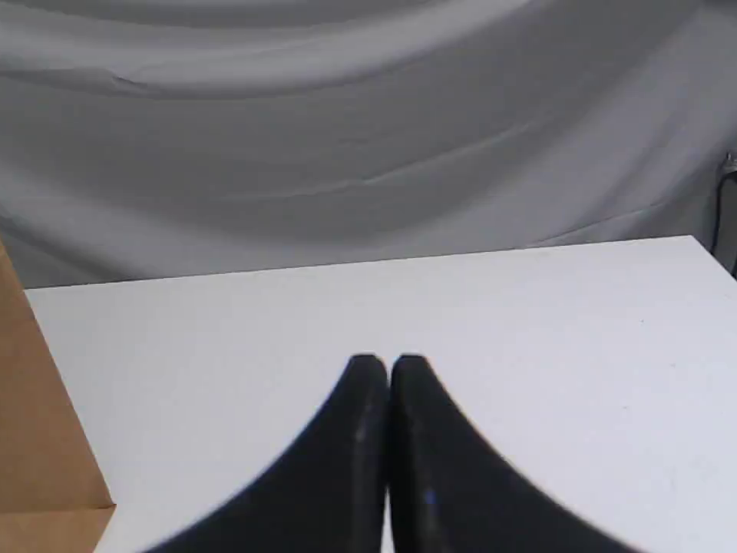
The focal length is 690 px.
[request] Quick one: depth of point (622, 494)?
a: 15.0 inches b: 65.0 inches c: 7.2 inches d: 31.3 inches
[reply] a
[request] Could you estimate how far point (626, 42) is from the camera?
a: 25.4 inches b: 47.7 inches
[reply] a
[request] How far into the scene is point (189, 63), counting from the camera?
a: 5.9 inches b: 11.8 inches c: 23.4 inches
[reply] c
